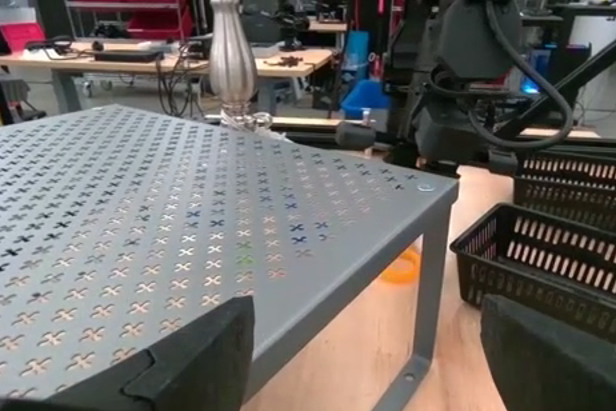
To reach the basket at column 611, row 194, the hand has to go right.
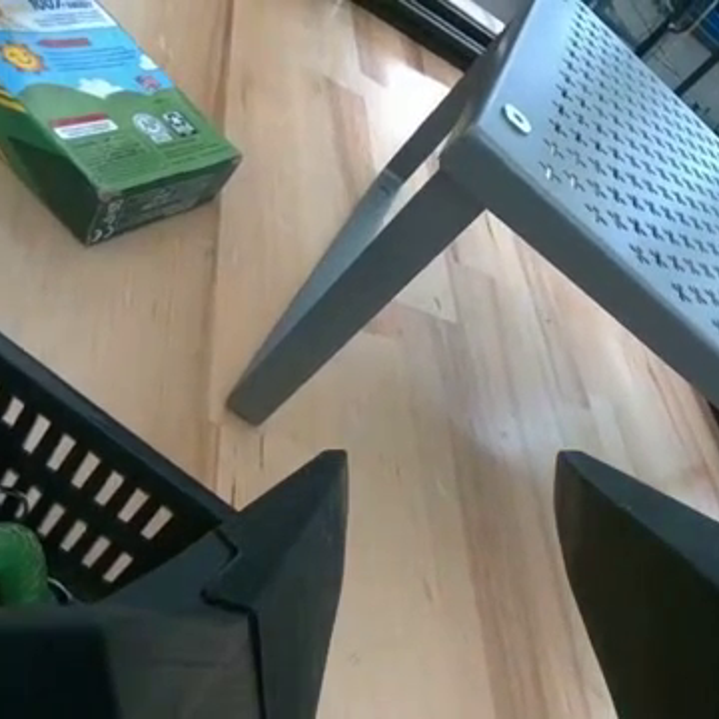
To reach the grey perforated riser at column 618, row 188, the hand has to go right.
